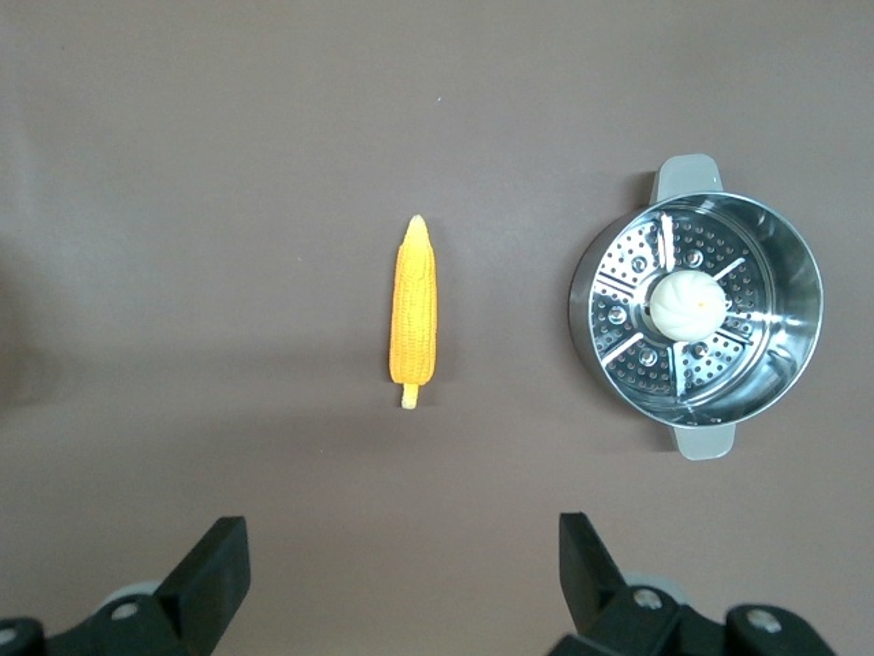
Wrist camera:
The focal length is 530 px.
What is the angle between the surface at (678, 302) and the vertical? 70°.
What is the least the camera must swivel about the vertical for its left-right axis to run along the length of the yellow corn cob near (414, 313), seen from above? 90°.
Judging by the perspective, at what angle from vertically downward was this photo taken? 5°.
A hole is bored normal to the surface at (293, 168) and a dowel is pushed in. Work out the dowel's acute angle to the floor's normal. 0°.
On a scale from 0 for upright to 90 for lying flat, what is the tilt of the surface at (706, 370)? 88°.
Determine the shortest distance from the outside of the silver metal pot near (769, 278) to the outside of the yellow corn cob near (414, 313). 14.3 centimetres.
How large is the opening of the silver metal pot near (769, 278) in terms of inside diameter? 22.9 centimetres.
